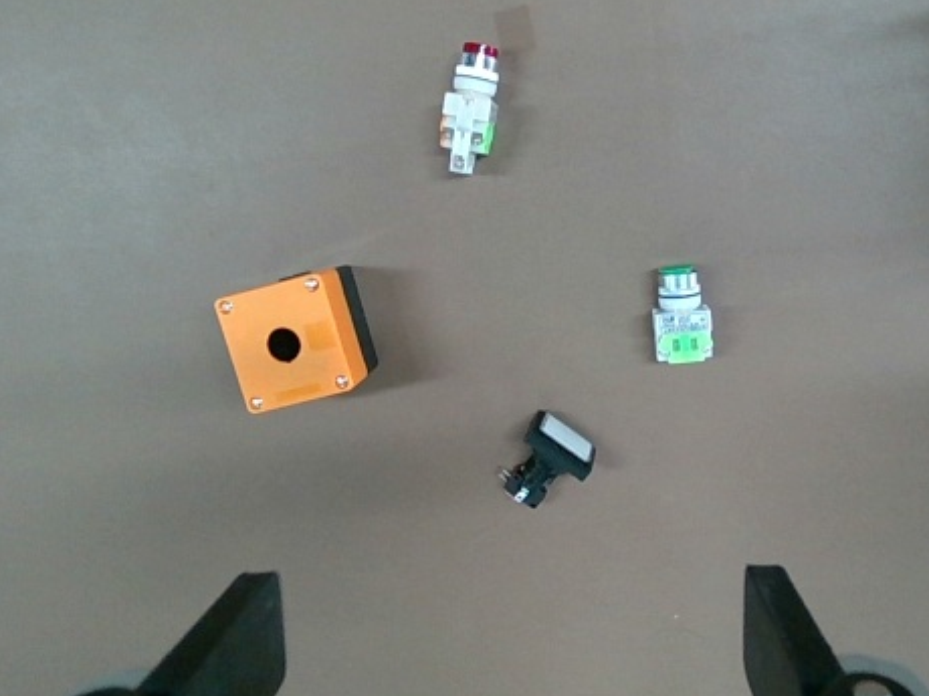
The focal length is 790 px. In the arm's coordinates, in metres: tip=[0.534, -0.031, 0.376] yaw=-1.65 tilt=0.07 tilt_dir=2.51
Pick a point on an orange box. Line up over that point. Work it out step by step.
Orange box: pixel (299, 341)
Spot straight below the gripper: (572, 301)
Offset right in the image ≈ -0.173 m
Offset up in the image ≈ -0.016 m
Image right, in the arm's axes = (cos(yaw), sin(yaw)) = (cos(-1.65), sin(-1.65)) = (-0.079, -0.997)
Image up, in the arm's axes = (-sin(yaw), cos(yaw)) = (0.997, -0.079)
Move = offset right × image right + offset up × image up = -0.173 × (-0.079, -0.997) + (-0.016) × (0.997, -0.079) = (-0.002, 0.174) m
Goal = tip + move = (0.534, -0.031) + (-0.002, 0.174) = (0.532, 0.143) m
Distance to move = √((-0.002)² + 0.174²) = 0.174 m
Lined up to begin with (within 0.02 m)? 0.174 ≥ 0.02, so no
